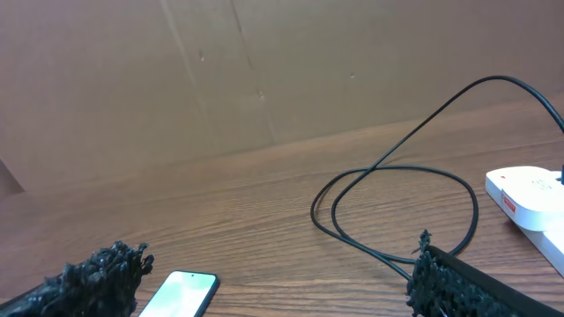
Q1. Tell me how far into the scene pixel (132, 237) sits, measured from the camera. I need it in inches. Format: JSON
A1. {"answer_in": 18.8}

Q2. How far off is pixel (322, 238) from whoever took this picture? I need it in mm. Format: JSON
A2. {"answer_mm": 355}

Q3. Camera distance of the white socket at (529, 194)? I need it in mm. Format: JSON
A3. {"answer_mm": 266}

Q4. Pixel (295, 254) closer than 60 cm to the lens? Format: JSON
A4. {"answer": true}

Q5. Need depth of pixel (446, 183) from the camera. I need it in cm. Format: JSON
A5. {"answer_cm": 38.2}

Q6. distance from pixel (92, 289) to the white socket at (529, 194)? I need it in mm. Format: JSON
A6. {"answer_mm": 343}

